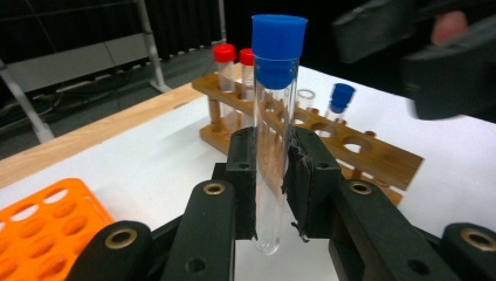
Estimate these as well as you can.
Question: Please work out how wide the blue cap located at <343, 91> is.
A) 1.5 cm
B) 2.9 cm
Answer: A

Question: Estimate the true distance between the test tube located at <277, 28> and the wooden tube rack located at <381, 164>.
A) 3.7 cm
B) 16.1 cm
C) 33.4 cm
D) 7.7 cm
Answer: B

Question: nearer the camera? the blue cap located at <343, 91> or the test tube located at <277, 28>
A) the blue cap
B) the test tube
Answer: B

